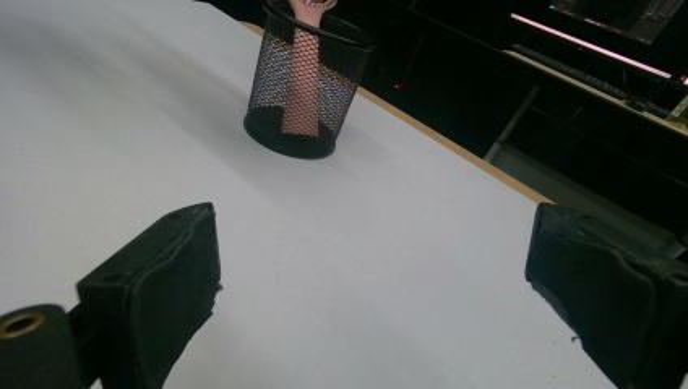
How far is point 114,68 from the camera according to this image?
0.302 m

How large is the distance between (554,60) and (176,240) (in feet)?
5.478

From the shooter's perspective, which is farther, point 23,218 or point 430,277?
point 430,277

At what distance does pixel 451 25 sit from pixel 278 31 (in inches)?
57.54

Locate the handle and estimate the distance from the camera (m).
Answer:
[301, 81], 0.255 m

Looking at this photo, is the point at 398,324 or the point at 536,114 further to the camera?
the point at 536,114

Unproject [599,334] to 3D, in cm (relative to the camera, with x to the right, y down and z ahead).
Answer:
(4.7, 2.6, 6.4)

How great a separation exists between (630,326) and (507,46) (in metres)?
1.642

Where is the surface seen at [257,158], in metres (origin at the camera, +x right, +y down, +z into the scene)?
(-0.065, -0.028, 0.268)

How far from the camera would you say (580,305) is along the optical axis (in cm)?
6.9

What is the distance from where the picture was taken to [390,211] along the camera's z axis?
272mm

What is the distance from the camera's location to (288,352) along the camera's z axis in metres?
0.152

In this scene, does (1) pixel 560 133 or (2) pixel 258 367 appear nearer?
(2) pixel 258 367

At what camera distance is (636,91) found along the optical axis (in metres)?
1.290

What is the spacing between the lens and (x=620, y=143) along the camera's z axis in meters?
1.403

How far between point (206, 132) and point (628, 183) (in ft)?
5.600

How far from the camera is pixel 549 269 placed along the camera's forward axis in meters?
0.076

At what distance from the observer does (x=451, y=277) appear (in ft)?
0.762
